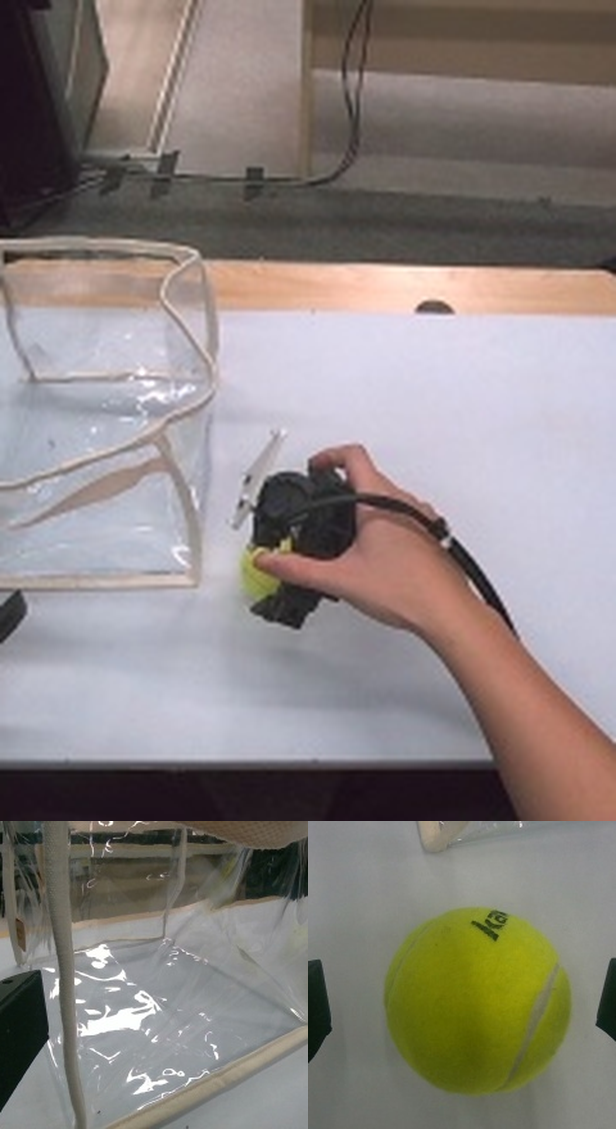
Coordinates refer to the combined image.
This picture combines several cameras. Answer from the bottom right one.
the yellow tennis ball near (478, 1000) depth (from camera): 75 mm
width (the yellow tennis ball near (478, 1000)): 60 mm
